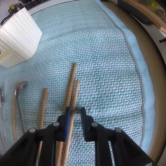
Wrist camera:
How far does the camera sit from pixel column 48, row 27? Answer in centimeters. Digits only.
20.4
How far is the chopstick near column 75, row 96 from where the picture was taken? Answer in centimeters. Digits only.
12.8
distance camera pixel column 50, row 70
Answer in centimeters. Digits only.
14.8
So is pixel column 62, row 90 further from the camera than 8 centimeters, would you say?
Yes.
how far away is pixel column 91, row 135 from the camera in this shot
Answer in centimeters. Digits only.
6.3
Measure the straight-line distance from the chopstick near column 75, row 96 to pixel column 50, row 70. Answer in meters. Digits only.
0.075
